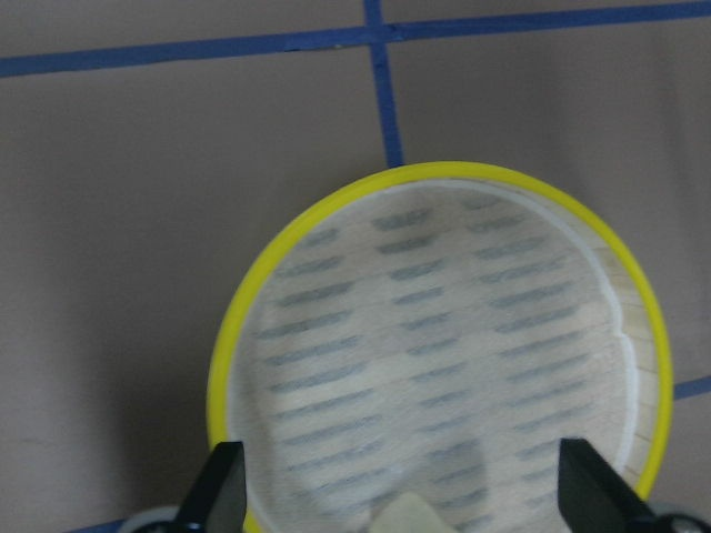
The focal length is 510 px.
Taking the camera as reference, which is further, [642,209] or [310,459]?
[642,209]

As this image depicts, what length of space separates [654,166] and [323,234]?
21.6 centimetres

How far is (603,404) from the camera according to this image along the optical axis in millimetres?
287

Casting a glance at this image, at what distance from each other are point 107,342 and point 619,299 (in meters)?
0.274

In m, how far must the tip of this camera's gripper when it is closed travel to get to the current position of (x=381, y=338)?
0.106

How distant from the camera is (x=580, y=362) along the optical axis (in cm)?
28.6

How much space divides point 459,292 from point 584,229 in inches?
2.86

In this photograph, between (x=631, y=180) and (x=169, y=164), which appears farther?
(x=631, y=180)

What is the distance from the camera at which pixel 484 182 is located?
0.856ft

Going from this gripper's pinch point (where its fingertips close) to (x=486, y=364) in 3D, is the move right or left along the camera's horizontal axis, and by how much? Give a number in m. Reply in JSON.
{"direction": "right", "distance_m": 0.055}

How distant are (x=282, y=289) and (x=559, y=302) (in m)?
0.151

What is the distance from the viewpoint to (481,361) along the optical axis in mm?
274

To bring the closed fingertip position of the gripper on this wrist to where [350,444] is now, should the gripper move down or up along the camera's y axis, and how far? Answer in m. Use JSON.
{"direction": "down", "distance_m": 0.035}

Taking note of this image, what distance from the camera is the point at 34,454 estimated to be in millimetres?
258

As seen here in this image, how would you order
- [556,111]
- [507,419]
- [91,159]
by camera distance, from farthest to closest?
[556,111] > [507,419] > [91,159]

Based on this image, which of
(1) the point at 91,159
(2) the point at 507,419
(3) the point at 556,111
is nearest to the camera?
(1) the point at 91,159

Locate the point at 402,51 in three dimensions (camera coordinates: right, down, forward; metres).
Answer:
(0.024, -0.119, 0.287)

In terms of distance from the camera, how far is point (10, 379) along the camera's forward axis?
0.836ft

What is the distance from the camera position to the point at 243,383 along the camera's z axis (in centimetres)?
25.6

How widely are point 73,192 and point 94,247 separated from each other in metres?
0.029

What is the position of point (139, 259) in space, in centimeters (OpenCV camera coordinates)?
(-11.4, -0.3, 26.4)

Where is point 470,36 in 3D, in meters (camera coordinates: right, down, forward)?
(0.063, -0.132, 0.294)

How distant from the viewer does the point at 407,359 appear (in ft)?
0.875

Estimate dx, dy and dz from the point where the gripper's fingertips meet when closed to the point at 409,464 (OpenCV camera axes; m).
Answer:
(0.014, 0.047, 0.112)

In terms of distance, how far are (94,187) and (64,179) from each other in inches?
0.57

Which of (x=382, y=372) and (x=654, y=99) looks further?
(x=654, y=99)

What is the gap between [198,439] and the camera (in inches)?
10.71
